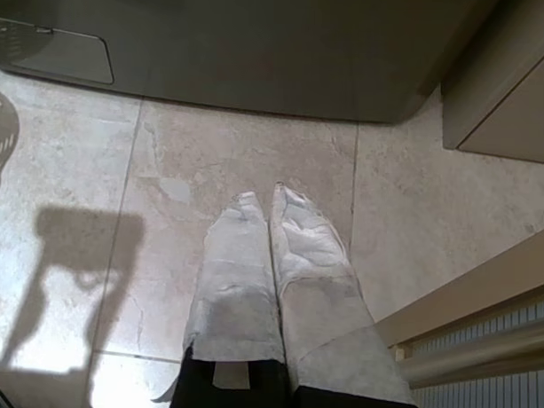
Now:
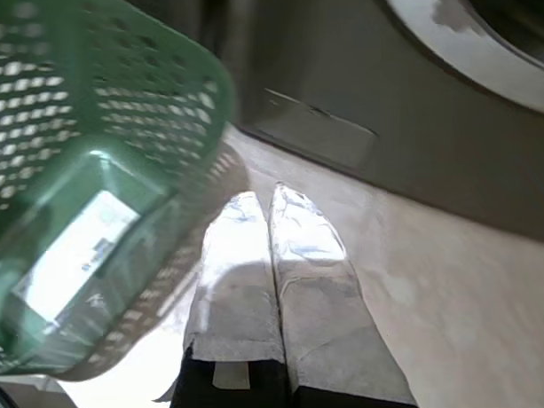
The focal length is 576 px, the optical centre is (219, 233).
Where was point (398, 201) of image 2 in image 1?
[168, 110]
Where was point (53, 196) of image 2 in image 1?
out of view
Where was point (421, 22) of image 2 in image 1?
out of view
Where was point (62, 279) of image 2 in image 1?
out of view
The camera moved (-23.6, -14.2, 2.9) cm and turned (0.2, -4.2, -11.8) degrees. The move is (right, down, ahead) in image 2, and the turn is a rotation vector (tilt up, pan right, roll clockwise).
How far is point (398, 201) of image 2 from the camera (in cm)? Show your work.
Same point in image 1: (168, 110)
Lens distortion: small
Without the rotation = (168, 110) rotated by (-0.2, 4.2, 11.8) degrees = (236, 109)
Disparity in x = 236 − 398 = -162 px
Pixels from centre = 236 − 219 = 17 px
Depth = (focal length × move right − pixels from centre × move ahead) / disparity = (576 × (-23.6) − 17 × 2.9) / (-162) = (-13593.6 − 49.3) / (-162) = -13642.9 / (-162) = 84.2 cm
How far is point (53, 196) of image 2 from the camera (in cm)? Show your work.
Same point in image 1: out of view, so can't triangulate
Depth by eye ≈ 82.6 cm
